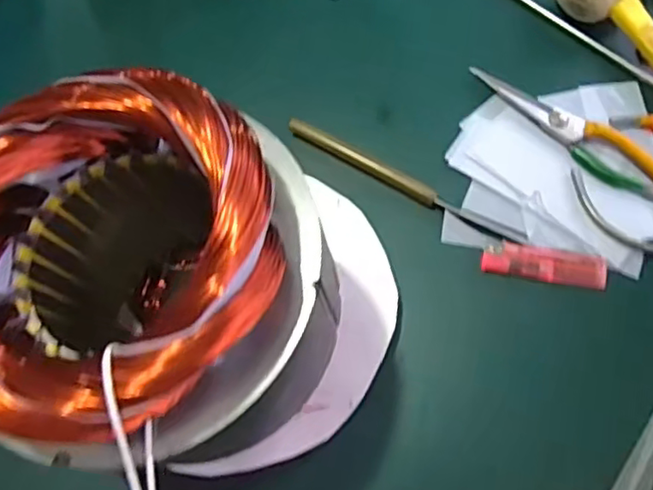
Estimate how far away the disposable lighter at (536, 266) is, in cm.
39.3
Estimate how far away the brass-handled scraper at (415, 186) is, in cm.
41.8
